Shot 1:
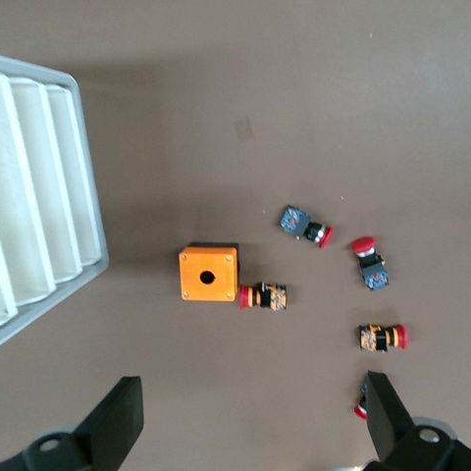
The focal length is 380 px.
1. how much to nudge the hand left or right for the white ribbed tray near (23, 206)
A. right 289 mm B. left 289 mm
B
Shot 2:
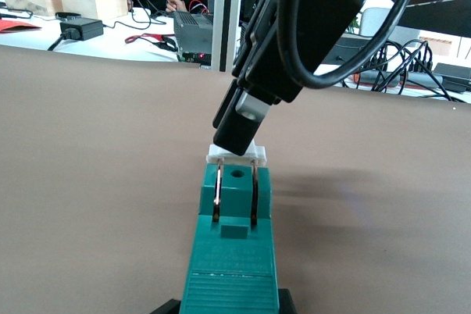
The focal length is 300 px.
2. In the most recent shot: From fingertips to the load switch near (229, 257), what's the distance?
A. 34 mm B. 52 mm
A
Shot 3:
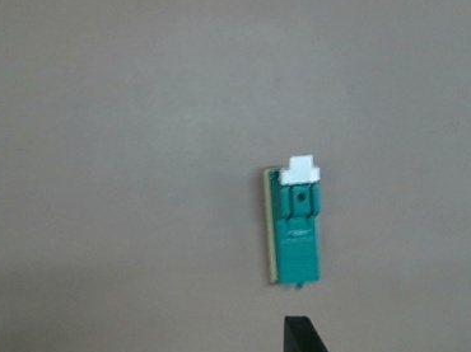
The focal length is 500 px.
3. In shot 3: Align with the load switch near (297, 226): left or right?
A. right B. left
A
